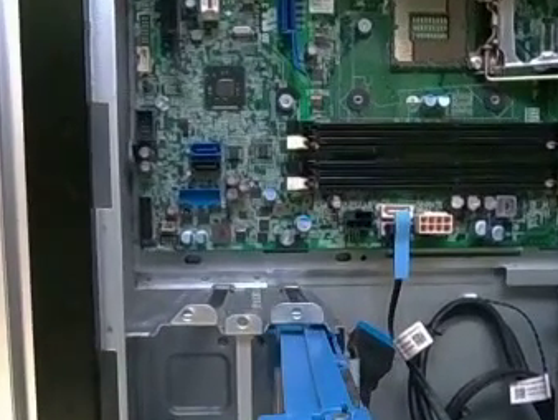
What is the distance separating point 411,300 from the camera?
0.37 metres

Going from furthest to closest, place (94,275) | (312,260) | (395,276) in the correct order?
(312,260) > (395,276) > (94,275)

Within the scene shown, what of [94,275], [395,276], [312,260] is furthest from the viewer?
[312,260]

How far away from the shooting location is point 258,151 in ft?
1.17

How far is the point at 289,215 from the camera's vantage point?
1.170 ft

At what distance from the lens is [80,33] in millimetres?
199

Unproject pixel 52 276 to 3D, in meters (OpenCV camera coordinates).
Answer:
(-0.069, 0.020, 0.196)

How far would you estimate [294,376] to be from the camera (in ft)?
0.63

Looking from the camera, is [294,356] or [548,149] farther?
[548,149]

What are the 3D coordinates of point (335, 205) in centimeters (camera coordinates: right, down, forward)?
(3.0, -0.2, 34.7)

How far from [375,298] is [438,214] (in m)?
0.06

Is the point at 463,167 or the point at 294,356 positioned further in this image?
the point at 463,167

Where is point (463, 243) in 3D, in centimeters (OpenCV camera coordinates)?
(10.2, 1.9, 36.1)

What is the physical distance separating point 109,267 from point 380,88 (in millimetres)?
207

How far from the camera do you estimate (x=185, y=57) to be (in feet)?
1.17

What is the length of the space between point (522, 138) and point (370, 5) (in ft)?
0.35

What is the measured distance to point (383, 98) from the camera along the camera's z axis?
1.182ft

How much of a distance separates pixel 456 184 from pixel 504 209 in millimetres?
29

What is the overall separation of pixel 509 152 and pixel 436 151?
40 millimetres

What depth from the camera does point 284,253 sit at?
364 millimetres

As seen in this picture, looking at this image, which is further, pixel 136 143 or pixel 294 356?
pixel 136 143

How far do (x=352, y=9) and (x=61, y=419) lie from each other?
0.26 m

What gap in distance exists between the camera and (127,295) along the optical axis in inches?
8.39
